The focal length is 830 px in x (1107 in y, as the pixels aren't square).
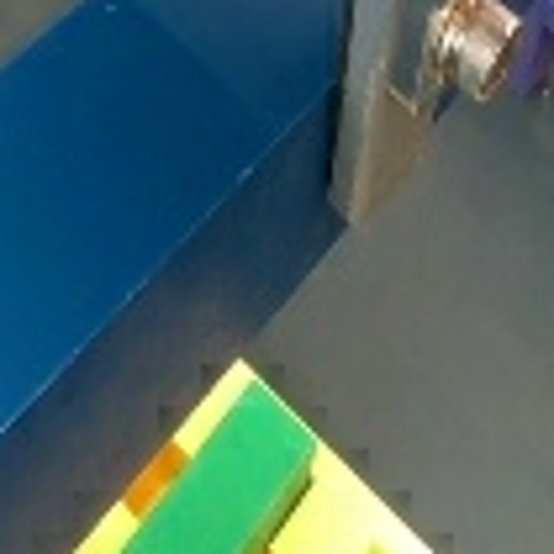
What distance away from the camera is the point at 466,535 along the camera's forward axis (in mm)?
435

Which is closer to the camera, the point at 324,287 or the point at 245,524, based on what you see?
the point at 245,524

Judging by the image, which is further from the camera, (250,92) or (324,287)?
(324,287)

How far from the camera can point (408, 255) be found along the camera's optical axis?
0.52 meters

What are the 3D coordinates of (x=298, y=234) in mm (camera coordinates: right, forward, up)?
(4, 152, 6)

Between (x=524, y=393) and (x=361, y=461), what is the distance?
0.329 feet

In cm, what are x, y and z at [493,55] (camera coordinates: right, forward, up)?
(3.0, 11.8, 2.3)

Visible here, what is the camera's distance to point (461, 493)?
44.6cm

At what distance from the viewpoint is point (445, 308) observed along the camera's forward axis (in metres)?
0.50

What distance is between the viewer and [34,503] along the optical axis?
0.12 meters

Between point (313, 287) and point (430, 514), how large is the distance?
123 mm

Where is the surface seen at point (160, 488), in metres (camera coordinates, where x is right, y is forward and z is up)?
(-0.055, 0.389, -0.074)

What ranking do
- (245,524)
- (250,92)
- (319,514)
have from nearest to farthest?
1. (250,92)
2. (245,524)
3. (319,514)

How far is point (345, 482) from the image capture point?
1.264ft

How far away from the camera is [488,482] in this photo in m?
0.45

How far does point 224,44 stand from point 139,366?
0.04 metres

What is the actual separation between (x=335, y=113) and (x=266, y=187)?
17mm

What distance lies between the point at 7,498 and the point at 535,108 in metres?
0.53

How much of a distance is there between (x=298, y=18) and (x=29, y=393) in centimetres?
6.7

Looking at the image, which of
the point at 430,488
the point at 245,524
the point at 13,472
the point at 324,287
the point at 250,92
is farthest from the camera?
the point at 324,287

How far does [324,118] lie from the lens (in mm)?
138

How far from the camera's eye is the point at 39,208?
4.73 inches

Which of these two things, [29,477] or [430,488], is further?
[430,488]
